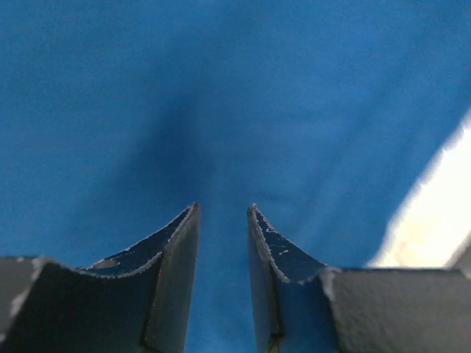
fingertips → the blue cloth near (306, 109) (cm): 11.5
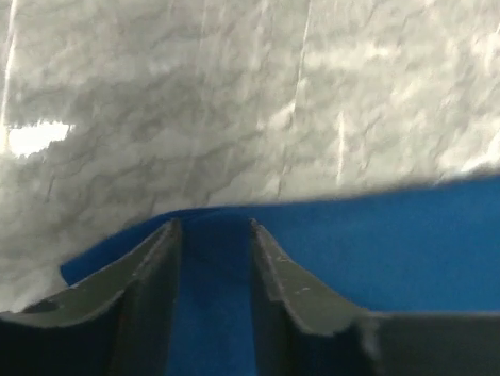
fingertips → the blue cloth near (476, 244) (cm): 12.6
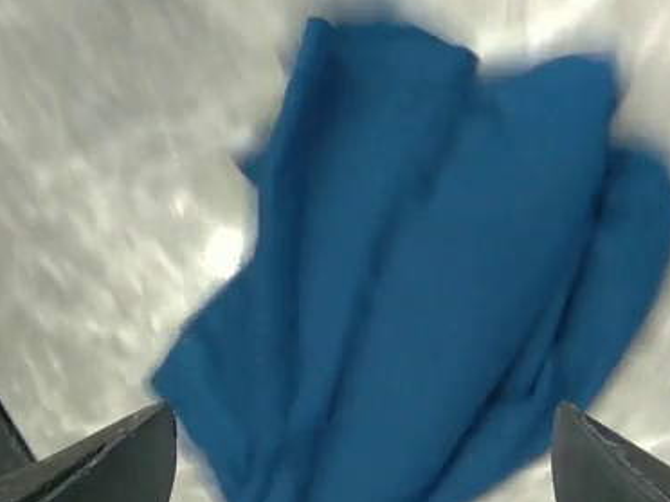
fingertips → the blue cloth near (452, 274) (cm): 27.1
